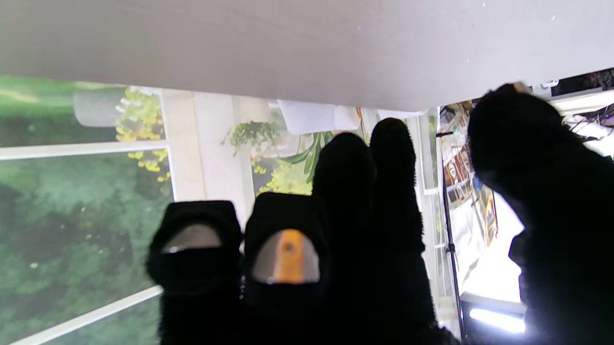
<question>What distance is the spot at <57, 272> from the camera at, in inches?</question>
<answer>12.0</answer>
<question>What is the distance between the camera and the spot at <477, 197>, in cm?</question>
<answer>208.6</answer>
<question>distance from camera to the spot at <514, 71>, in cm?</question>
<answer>53.2</answer>
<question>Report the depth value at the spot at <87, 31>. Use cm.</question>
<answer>21.6</answer>
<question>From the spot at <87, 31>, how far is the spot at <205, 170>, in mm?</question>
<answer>238</answer>
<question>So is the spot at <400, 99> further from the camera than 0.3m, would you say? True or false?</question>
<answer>true</answer>
